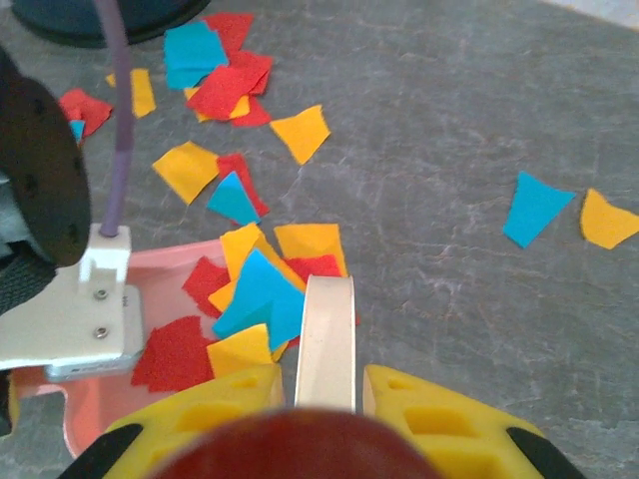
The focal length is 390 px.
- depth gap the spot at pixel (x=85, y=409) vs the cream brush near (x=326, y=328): 7.9 centimeters.
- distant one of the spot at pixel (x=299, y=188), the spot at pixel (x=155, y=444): The spot at pixel (x=299, y=188).
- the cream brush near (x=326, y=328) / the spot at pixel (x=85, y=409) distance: 18.2 centimeters.
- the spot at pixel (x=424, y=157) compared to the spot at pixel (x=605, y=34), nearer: The spot at pixel (x=424, y=157).
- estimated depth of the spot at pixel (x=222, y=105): 36.3 centimeters.
